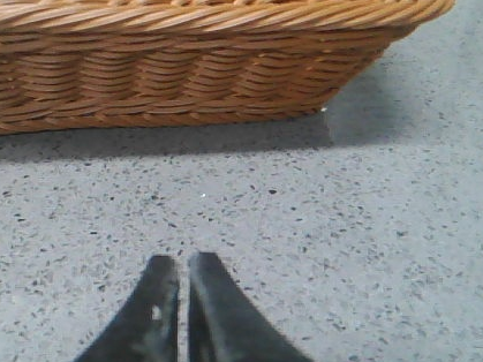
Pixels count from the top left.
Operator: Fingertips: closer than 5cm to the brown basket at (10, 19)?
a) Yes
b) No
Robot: b) No
